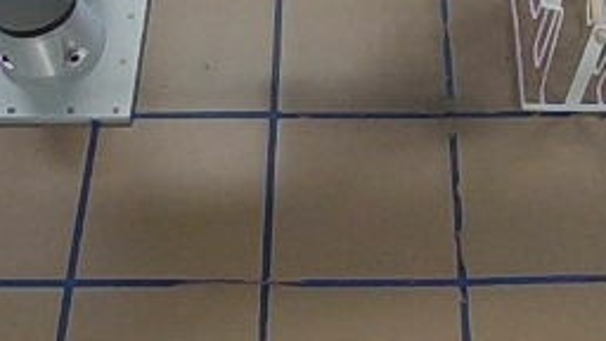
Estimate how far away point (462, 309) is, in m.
1.044
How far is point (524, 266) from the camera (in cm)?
106.7
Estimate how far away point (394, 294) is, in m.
1.055
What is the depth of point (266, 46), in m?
1.238
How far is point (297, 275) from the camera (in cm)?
106.5
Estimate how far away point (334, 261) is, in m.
1.074
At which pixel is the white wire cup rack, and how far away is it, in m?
(569, 39), 1.228 m
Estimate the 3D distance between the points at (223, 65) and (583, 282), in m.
0.564
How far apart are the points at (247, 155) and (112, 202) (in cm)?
18.2
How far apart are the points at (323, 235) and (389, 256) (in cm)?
8.7
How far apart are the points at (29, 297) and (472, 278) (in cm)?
53.6
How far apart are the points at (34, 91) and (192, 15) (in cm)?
24.4
